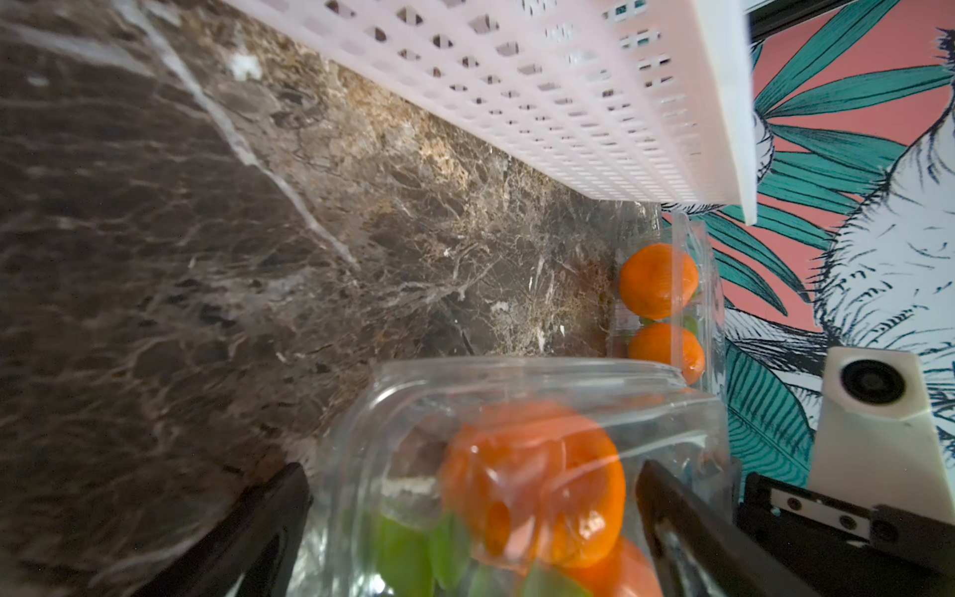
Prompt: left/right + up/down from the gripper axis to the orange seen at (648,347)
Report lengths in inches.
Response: right 6.3 in; down 3.5 in

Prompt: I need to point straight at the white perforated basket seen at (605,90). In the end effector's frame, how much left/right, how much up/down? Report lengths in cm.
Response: right 4.0 cm; up 9.3 cm

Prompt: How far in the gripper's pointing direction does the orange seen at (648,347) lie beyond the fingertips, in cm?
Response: 18.2 cm

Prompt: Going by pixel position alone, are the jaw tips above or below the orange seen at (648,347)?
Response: below

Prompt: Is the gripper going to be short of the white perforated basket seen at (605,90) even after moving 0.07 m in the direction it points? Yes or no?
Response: no

